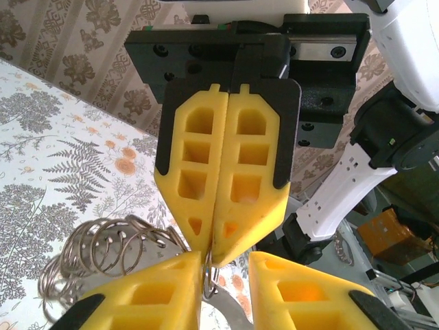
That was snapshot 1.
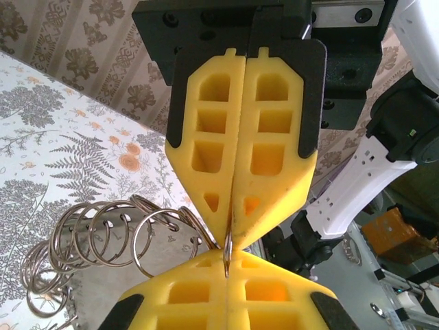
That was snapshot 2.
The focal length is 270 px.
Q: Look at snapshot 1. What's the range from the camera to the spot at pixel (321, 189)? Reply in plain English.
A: Roughly 46.2 centimeters from the viewpoint.
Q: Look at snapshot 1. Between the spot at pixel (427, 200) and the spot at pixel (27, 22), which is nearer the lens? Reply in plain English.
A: The spot at pixel (27, 22), I think.
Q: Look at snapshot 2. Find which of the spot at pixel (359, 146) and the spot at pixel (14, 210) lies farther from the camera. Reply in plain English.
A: The spot at pixel (359, 146) is more distant.
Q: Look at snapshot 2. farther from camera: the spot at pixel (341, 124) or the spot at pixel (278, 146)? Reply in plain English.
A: That would be the spot at pixel (341, 124).
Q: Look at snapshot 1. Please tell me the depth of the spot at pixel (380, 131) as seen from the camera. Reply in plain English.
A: About 34.3 centimeters.
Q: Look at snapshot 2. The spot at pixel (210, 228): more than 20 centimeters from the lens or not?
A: Nope
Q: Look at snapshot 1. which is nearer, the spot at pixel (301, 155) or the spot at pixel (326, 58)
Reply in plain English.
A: The spot at pixel (326, 58) is closest.
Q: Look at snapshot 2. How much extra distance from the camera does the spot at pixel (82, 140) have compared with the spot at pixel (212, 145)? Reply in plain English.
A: It's 36.8 centimeters farther away.
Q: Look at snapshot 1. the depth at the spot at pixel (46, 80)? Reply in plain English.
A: It's 59.8 centimeters away.
